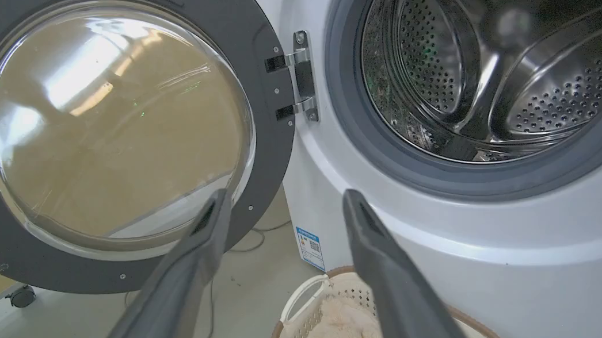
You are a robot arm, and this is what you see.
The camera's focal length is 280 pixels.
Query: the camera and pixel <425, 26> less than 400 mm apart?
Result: no
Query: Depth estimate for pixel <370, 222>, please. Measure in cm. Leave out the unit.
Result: 9.0
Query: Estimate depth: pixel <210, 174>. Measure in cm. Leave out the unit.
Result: 37.4
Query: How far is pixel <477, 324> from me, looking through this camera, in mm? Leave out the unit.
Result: 400
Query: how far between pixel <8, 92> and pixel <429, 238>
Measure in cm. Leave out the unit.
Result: 55.0
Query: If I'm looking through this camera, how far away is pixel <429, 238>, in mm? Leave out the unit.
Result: 434
